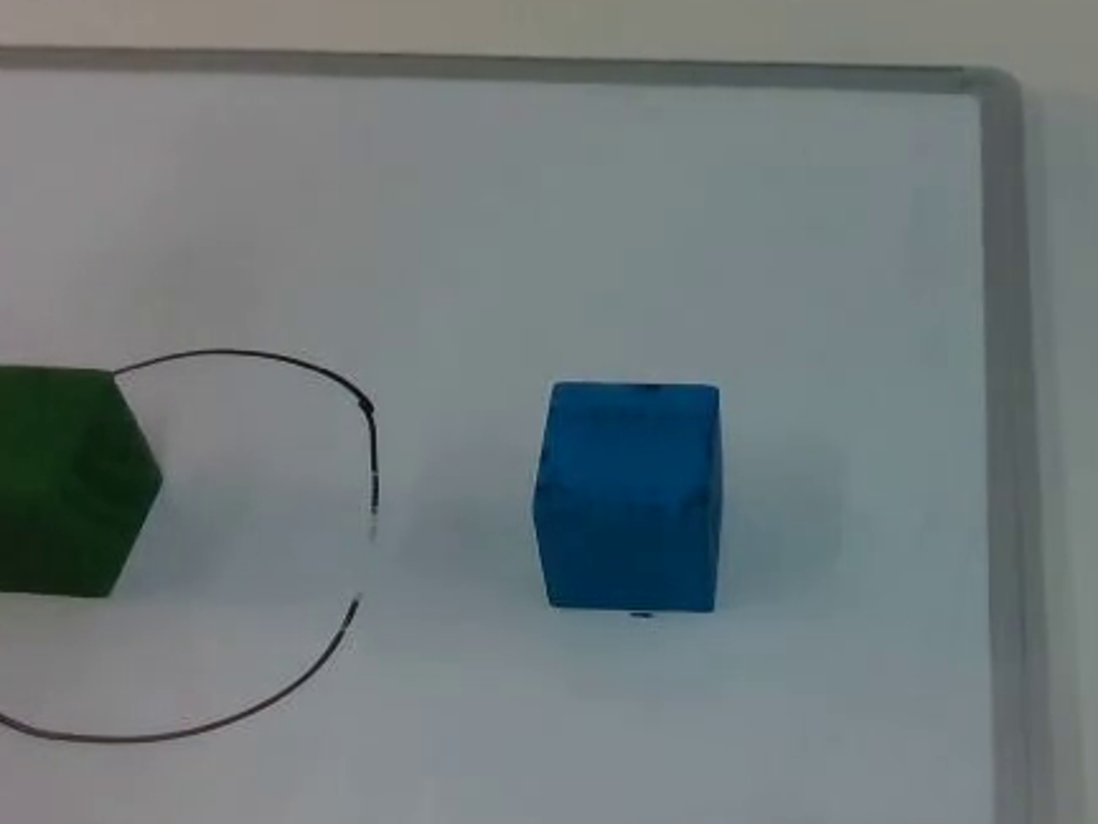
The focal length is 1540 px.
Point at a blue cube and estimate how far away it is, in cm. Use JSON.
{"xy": [629, 494], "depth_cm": 42.6}
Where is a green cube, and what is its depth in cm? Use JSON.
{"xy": [49, 479], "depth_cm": 44.5}
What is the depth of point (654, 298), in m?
0.555
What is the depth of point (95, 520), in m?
0.465
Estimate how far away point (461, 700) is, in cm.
44.9
